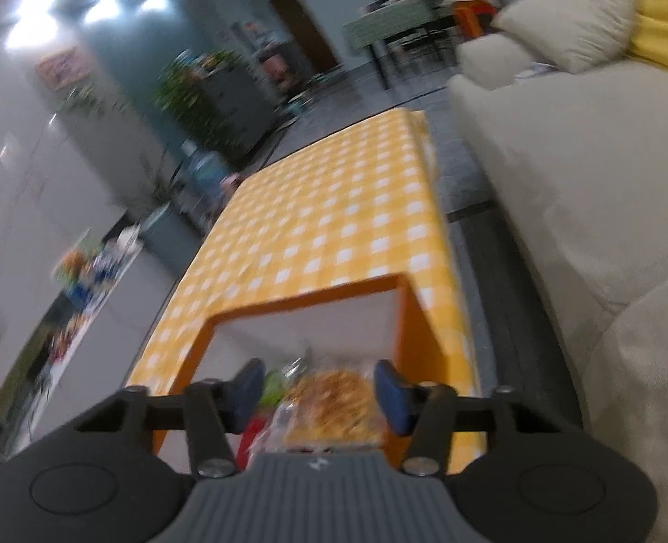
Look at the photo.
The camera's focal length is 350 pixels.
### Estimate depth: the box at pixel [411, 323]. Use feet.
0.7

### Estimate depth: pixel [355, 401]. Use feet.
0.8

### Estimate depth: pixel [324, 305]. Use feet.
0.9

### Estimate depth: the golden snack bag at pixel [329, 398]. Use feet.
0.9

